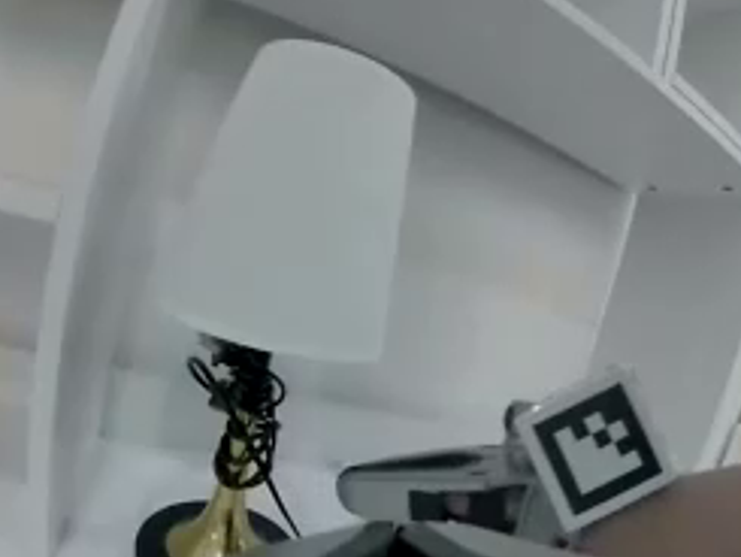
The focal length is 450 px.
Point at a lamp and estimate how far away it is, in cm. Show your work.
Pixel: (303, 210)
Edges: (163, 299), (381, 332)
Apparent size = sqrt((381 - 163)^2 + (332 - 299)^2) = 220 px
Real size ≈ 12.4 cm
Distance = focal length * real size / apparent size = 450 * 12.4 / 220 = 25.4 cm
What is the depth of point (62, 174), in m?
0.40
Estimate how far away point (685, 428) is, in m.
0.56
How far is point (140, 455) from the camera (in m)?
0.44
